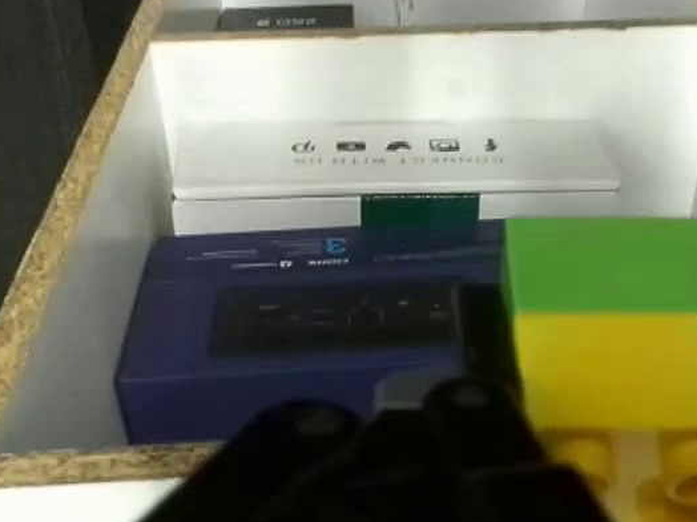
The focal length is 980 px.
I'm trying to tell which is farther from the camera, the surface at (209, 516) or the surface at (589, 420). The surface at (589, 420)
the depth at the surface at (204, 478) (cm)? Approximately 10.8 cm
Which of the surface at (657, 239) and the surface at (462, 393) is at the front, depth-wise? The surface at (462, 393)
